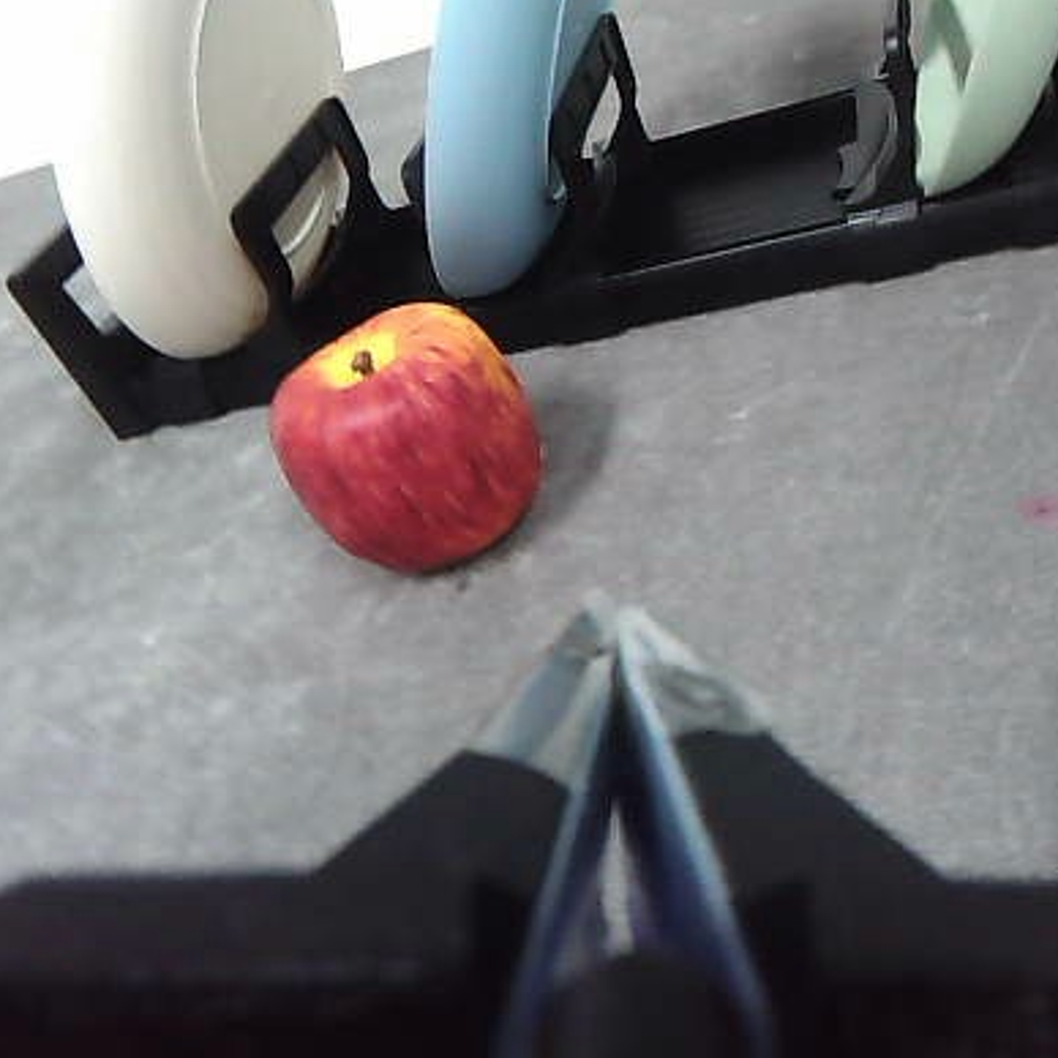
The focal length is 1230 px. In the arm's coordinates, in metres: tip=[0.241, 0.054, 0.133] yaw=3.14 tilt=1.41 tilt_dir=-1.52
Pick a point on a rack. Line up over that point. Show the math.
Rack: pixel (732, 200)
Spot straight below the gripper: below the image
Offset right in the image ≈ 0.014 m
Offset up in the image ≈ 0.342 m
Image right, in the arm's axes = (cos(yaw), sin(yaw)) = (cos(3.14), sin(3.14)) = (-1.000, 0.002)
Image up, in the arm's axes = (-sin(yaw), cos(yaw)) = (-0.002, -1.000)
Move = offset right × image right + offset up × image up = 0.014 × (-1.000, 0.002) + 0.342 × (-0.002, -1.000) = (-0.015, -0.342) m
Goal = tip + move = (0.241, 0.054) + (-0.015, -0.342) = (0.226, -0.288) m
Length of the move = √((-0.015)² + (-0.342)²) = 0.342 m
Lined up already (within 0.02 m)? 0.342 ≥ 0.02, so no
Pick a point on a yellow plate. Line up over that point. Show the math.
Yellow plate: pixel (214, 88)
Spot straight below the gripper: below the image
Offset right in the image ≈ -0.140 m
Offset up in the image ≈ 0.312 m
Image right, in the arm's axes = (cos(yaw), sin(yaw)) = (cos(3.14), sin(3.14)) = (-1.000, 0.002)
Image up, in the arm's axes = (-sin(yaw), cos(yaw)) = (-0.002, -1.000)
Move = offset right × image right + offset up × image up = -0.140 × (-1.000, 0.002) + 0.312 × (-0.002, -1.000) = (0.139, -0.312) m
Goal = tip + move = (0.241, 0.054) + (0.139, -0.312) = (0.380, -0.258) m
Length of the move = √(0.139² + (-0.312)²) = 0.342 m
Lined up already (within 0.02 m)? 0.342 ≥ 0.02, so no
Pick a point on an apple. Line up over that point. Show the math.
Apple: pixel (407, 437)
Spot straight below the gripper: below the image
Offset right in the image ≈ -0.079 m
Offset up in the image ≈ 0.171 m
Image right, in the arm's axes = (cos(yaw), sin(yaw)) = (cos(3.14), sin(3.14)) = (-1.000, 0.002)
Image up, in the arm's axes = (-sin(yaw), cos(yaw)) = (-0.002, -1.000)
Move = offset right × image right + offset up × image up = -0.079 × (-1.000, 0.002) + 0.171 × (-0.002, -1.000) = (0.079, -0.171) m
Goal = tip + move = (0.241, 0.054) + (0.079, -0.171) = (0.320, -0.117) m
Length of the move = √(0.079² + (-0.171)²) = 0.188 m
Lined up already (within 0.02 m)? 0.188 ≥ 0.02, so no
